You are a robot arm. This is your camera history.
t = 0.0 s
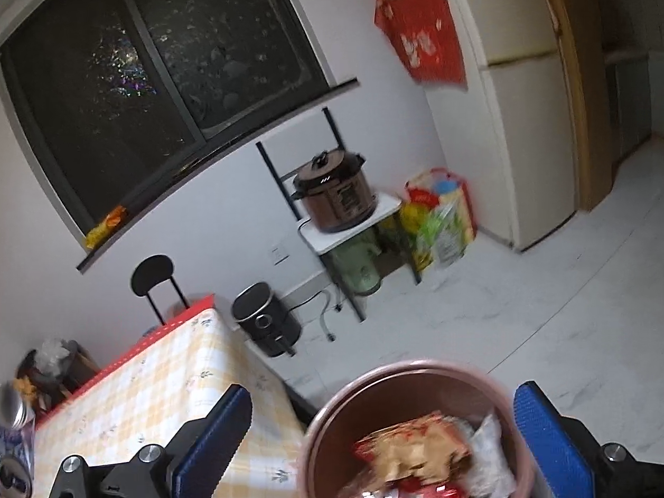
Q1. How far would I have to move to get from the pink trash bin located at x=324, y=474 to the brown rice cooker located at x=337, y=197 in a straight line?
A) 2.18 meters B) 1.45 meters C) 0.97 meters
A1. C)

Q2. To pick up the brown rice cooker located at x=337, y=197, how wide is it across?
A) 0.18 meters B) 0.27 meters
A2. B)

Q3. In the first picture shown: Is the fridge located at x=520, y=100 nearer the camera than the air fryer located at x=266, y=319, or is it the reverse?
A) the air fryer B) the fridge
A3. B)

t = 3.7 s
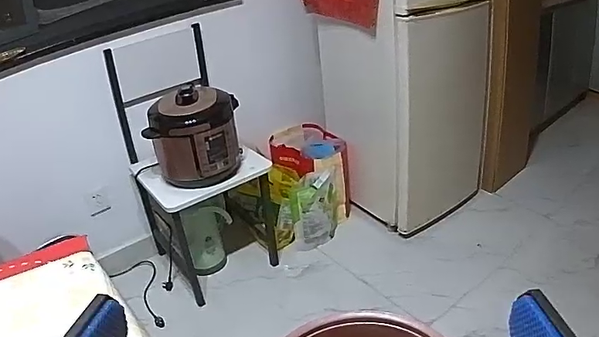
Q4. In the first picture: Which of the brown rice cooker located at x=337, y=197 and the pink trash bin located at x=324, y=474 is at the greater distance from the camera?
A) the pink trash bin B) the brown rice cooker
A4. B)

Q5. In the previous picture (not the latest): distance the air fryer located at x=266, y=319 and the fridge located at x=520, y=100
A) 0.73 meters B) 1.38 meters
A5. B)

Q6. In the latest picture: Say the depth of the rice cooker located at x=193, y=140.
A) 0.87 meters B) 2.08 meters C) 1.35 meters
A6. C)

